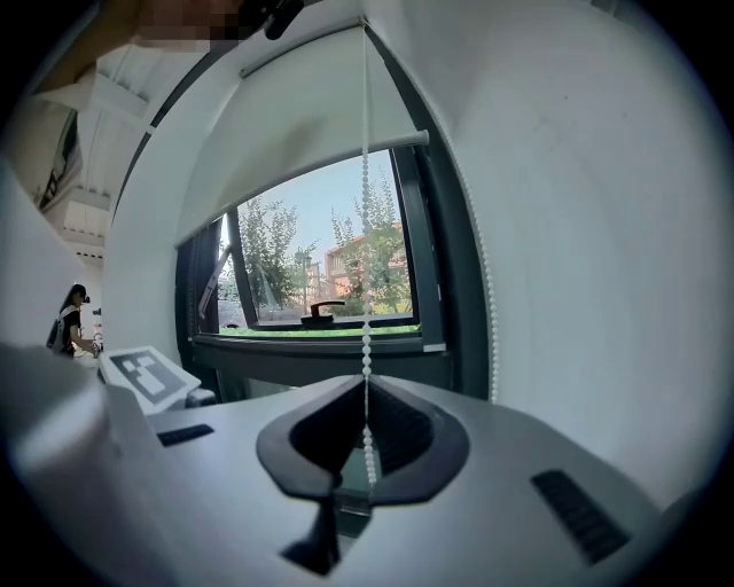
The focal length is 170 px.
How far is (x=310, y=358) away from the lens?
295 mm

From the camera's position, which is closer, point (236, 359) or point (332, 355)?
point (332, 355)

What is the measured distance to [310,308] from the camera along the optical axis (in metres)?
0.555

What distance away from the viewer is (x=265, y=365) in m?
0.319

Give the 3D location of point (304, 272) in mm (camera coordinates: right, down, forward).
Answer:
(-208, -57, 543)

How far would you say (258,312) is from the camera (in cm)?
61.4

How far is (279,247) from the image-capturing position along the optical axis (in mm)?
556

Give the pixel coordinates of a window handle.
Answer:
[315,317]

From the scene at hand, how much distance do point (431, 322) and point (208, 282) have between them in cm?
69.8

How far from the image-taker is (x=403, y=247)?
45.8cm

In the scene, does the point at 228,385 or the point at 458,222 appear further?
the point at 228,385

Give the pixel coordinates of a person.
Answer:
(68, 319)

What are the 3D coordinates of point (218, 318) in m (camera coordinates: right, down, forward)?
(-0.548, 0.104, 0.512)

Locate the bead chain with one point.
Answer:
(365, 333)

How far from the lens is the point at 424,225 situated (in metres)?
0.252

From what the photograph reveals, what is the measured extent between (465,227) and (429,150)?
141 millimetres

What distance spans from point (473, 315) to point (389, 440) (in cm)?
17.4

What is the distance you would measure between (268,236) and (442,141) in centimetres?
59.3

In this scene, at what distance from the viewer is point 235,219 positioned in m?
0.560

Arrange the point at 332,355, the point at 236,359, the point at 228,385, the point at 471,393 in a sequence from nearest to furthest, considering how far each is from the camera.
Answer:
the point at 471,393 < the point at 332,355 < the point at 236,359 < the point at 228,385
